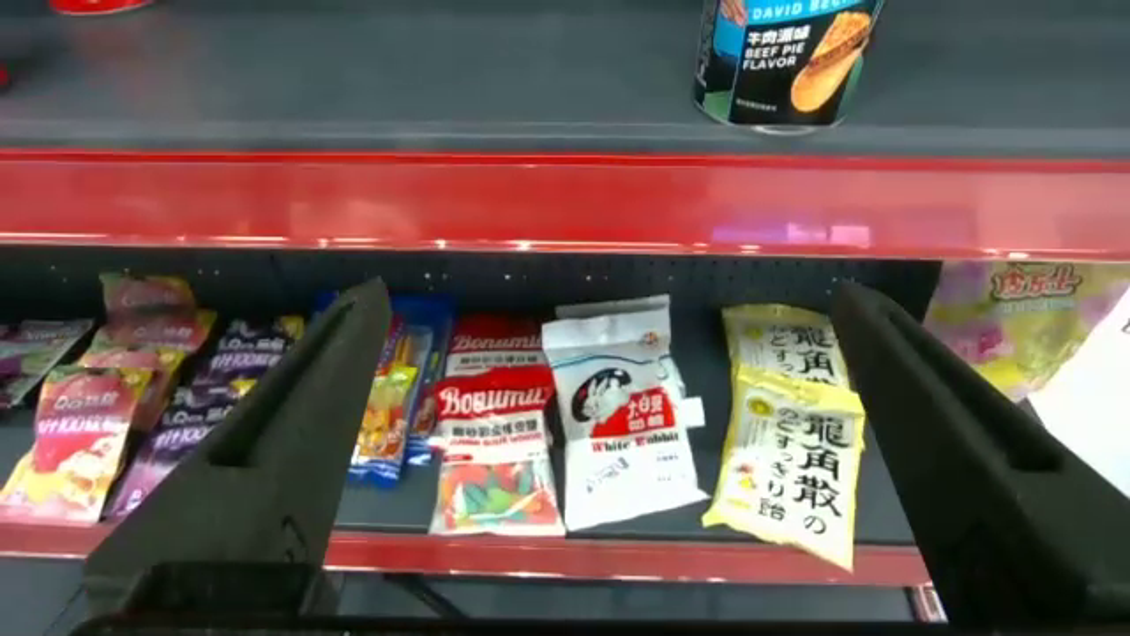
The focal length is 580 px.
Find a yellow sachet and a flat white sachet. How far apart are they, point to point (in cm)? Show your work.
Yellow sachet: pixel (797, 440), depth ≈ 57.7 cm
Flat white sachet: pixel (617, 433), depth ≈ 57.0 cm
Difference in the image plane ≈ 18.0 cm
Depth difference = 57.7 - 57.0 = 0.7 cm
Total distance = √(difference in the image plane² + depth difference²) = √(18.0² + 0.7²) = 18.0 cm
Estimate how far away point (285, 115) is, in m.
0.251
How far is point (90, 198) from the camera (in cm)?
24.6
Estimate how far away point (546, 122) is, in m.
0.239
